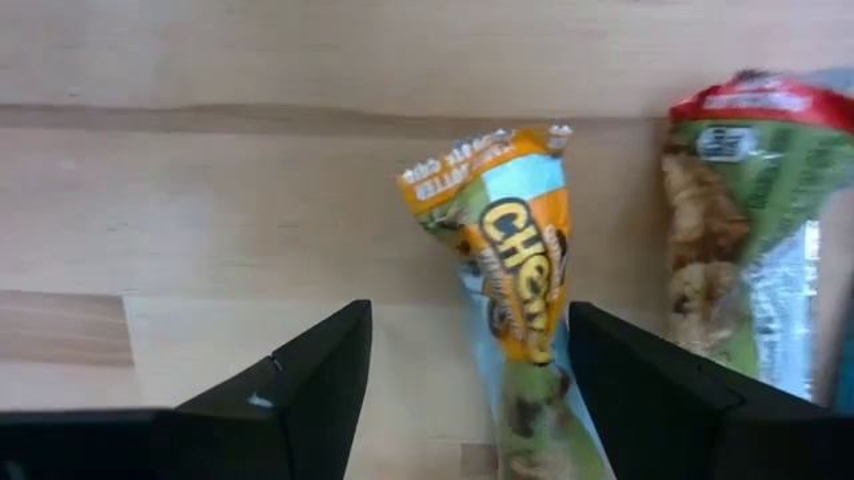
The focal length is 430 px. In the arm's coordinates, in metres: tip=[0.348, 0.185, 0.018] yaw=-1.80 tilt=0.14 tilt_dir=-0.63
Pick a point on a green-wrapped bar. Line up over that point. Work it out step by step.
Green-wrapped bar: pixel (741, 227)
Spot straight below the gripper: (470, 319)
Error right in the picture ≈ 0.059 m
Error up in the picture ≈ 0.025 m
Picture right, in the arm's axes = (cos(yaw), sin(yaw)) = (cos(-1.80), sin(-1.80)) = (-0.227, -0.974)
Picture up, in the arm's axes = (-sin(yaw), cos(yaw)) = (0.974, -0.227)
Move = error right * picture right + error up * picture up = 0.059 * (-0.227, -0.974) + 0.025 * (0.974, -0.227) = (0.011, -0.063) m
Goal = tip + move = (0.348, 0.185) + (0.011, -0.063) = (0.359, 0.122) m
Length of the move = sqrt(0.011^2 + (-0.063)^2) = 0.064 m
Lined up to begin with (within 0.02 m)? 0.064 >= 0.02, so no
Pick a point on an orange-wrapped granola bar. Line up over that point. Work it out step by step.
Orange-wrapped granola bar: pixel (514, 314)
Spot straight below the gripper: (470, 319)
Error right in the picture ≈ 0.006 m
Error up in the picture ≈ 0.009 m
Picture right, in the arm's axes = (cos(yaw), sin(yaw)) = (cos(-1.80), sin(-1.80)) = (-0.227, -0.974)
Picture up, in the arm's axes = (-sin(yaw), cos(yaw)) = (0.974, -0.227)
Move = error right * picture right + error up * picture up = 0.006 * (-0.227, -0.974) + 0.009 * (0.974, -0.227) = (0.007, -0.008) m
Goal = tip + move = (0.348, 0.185) + (0.007, -0.008) = (0.355, 0.177) m
Length of the move = sqrt(0.007^2 + (-0.008)^2) = 0.011 m
Lined up to begin with (within 0.02 m)? 0.011 < 0.02, so yes
